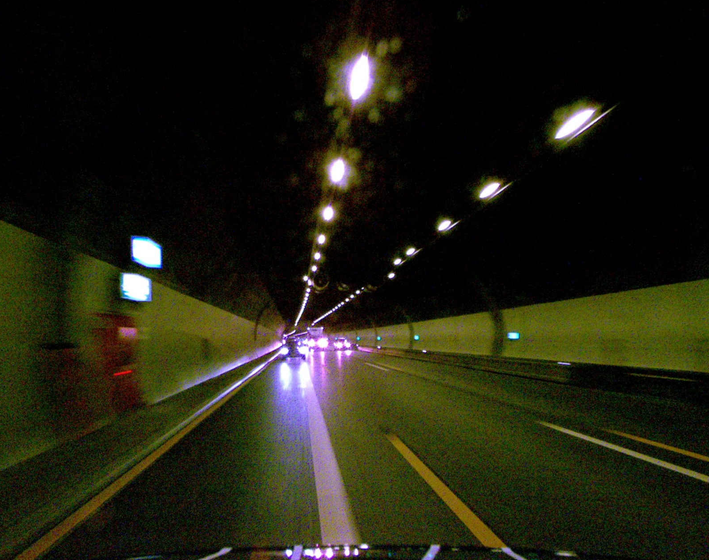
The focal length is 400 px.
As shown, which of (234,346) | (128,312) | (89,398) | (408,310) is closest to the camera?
(89,398)

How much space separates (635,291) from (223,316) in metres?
16.9

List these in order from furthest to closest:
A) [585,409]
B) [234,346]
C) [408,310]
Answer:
[408,310] > [234,346] > [585,409]

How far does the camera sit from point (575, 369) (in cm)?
1989

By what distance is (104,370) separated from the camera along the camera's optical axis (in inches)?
278

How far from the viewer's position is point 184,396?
1087 centimetres

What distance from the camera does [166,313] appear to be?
10.8 meters

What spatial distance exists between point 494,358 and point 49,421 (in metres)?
26.4

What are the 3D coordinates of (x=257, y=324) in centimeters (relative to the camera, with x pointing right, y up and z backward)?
(-873, -383, -3464)

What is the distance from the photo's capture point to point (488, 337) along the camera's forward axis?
2895 cm

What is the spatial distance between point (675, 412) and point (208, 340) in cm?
1458

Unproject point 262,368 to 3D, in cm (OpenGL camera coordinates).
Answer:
(-541, -502, -2236)

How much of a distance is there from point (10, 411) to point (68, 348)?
1420 millimetres

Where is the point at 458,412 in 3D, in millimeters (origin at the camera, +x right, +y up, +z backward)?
(2389, -3129, -9630)

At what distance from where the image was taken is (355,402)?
36.1ft

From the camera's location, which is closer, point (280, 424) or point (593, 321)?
point (280, 424)

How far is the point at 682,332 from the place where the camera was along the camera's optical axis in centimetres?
1530

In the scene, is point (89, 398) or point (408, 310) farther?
point (408, 310)

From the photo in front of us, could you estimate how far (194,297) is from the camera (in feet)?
43.7

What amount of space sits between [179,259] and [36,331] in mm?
5572

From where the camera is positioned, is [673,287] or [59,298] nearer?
[59,298]

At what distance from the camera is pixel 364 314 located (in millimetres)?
65722

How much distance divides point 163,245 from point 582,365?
18.5m
